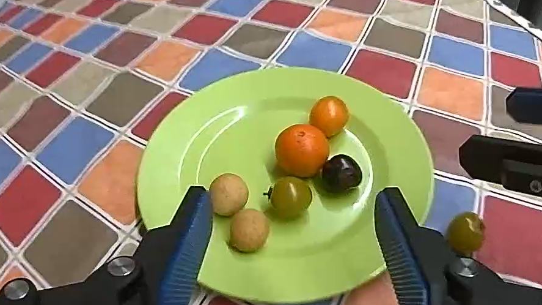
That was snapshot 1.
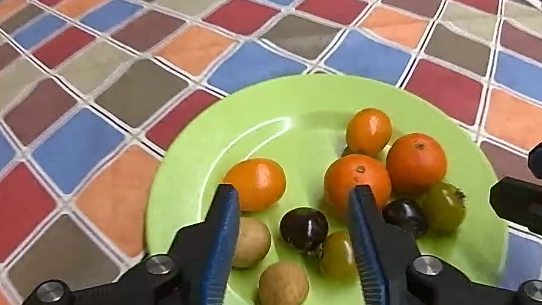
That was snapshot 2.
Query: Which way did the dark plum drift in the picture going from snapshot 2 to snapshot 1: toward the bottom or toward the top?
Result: toward the top
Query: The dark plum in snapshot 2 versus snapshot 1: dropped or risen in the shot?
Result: dropped
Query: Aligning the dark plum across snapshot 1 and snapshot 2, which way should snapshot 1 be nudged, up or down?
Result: down
